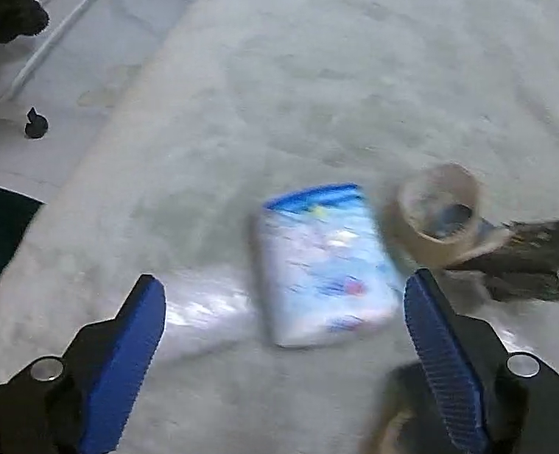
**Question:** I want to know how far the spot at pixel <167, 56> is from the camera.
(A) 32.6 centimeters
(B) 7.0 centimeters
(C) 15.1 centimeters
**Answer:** A

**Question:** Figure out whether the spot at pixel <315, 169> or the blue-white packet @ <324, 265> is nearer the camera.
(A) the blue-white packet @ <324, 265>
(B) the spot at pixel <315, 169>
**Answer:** A

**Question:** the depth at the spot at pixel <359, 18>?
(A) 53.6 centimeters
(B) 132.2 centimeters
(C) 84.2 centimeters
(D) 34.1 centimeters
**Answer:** D

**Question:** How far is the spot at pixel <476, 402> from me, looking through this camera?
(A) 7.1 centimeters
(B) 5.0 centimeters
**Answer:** A

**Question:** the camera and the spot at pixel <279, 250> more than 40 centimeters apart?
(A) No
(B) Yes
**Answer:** A

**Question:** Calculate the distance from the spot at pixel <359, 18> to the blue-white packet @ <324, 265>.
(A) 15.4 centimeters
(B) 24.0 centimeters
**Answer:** B

